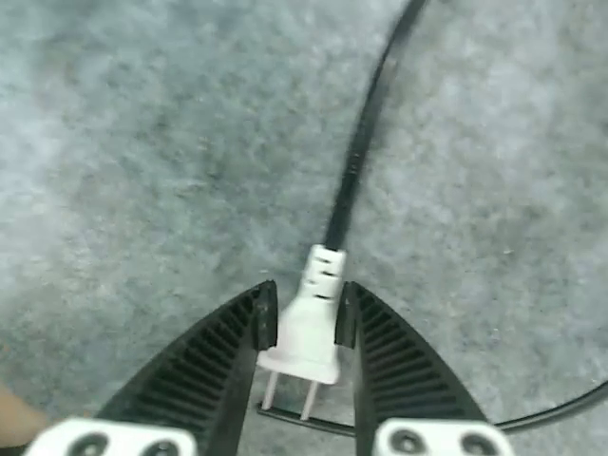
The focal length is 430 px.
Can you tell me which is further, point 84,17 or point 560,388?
point 560,388

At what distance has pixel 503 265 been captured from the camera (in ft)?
0.47

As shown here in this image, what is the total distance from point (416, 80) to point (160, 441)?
0.12 m

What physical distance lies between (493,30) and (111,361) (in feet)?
0.54

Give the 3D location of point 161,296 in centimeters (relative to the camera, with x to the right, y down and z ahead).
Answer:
(-4.6, 2.5, 14.5)

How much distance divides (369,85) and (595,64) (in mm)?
71

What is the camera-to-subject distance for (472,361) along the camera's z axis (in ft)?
0.49

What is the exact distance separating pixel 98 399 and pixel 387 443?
0.12 meters

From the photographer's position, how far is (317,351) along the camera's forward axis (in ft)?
0.43

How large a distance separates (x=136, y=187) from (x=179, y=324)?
0.158 ft

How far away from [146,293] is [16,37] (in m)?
0.09

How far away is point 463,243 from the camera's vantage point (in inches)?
5.59

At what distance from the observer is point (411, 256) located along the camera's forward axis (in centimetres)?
14.2

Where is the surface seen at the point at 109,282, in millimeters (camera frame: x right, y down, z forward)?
(-63, 20, 145)

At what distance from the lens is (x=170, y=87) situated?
13.2 centimetres

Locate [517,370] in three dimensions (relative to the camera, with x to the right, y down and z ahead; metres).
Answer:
(0.075, 0.051, 0.150)

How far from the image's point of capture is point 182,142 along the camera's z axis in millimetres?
135

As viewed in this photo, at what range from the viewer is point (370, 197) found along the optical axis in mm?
139

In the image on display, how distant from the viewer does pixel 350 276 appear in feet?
0.47
